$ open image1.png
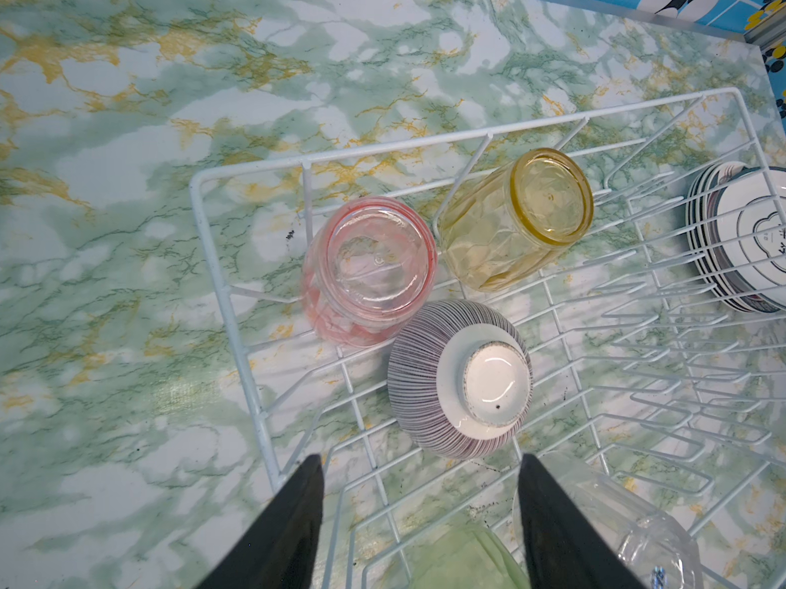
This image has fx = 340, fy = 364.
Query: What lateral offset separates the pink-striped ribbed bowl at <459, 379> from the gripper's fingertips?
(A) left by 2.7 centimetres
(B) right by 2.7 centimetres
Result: (B) right by 2.7 centimetres
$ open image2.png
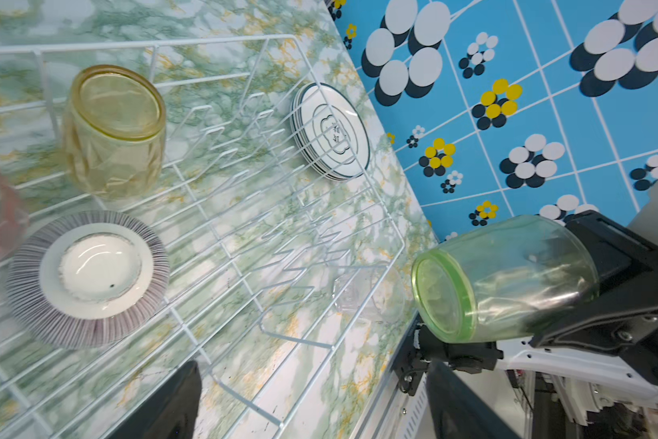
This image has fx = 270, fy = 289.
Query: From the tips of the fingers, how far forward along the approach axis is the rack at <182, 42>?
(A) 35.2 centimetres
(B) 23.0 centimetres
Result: (B) 23.0 centimetres
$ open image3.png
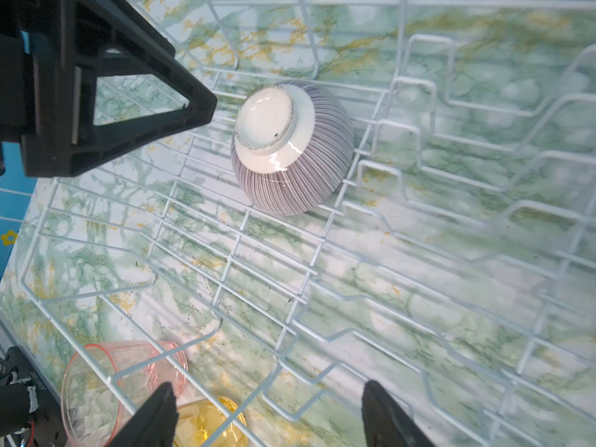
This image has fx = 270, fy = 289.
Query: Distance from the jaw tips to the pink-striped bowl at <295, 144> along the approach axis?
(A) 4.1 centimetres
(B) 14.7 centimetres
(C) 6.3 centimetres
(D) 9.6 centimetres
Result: (B) 14.7 centimetres
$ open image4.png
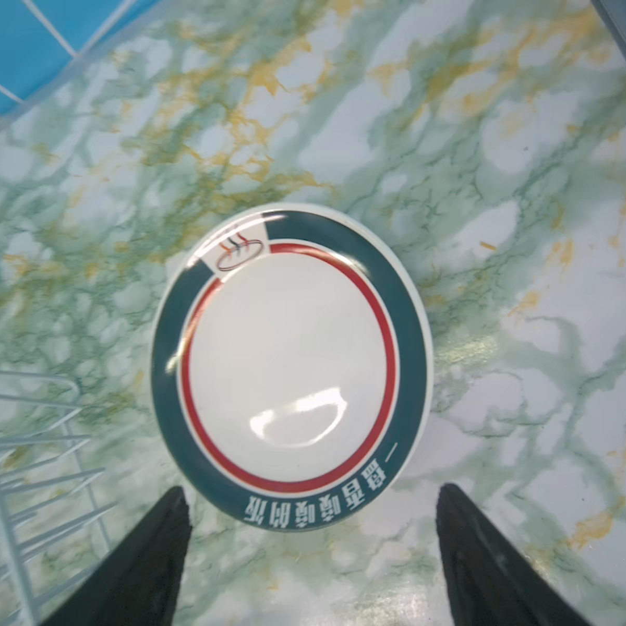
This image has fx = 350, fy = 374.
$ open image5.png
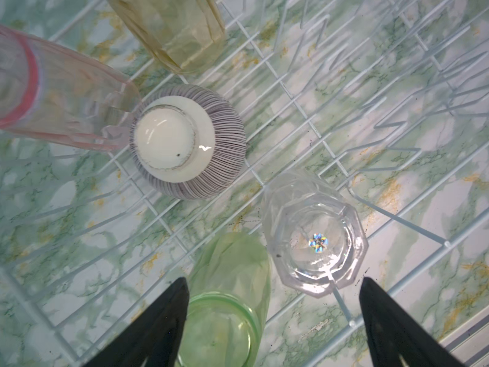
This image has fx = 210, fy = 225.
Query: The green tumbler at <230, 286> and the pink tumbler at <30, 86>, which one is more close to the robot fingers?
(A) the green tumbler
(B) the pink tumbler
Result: (A) the green tumbler
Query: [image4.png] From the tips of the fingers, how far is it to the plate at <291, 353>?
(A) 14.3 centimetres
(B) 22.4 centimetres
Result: (A) 14.3 centimetres
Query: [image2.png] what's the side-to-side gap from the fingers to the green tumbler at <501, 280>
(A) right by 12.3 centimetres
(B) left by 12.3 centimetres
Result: (A) right by 12.3 centimetres
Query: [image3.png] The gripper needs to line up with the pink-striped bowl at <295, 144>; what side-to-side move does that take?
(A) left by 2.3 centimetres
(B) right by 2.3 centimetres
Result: (B) right by 2.3 centimetres
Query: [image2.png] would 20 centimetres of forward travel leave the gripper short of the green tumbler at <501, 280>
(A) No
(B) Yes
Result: (A) No
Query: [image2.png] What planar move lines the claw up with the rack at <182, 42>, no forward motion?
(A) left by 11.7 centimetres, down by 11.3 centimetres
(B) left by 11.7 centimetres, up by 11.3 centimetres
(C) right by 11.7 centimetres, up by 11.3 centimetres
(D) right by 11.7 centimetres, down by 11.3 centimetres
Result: (B) left by 11.7 centimetres, up by 11.3 centimetres
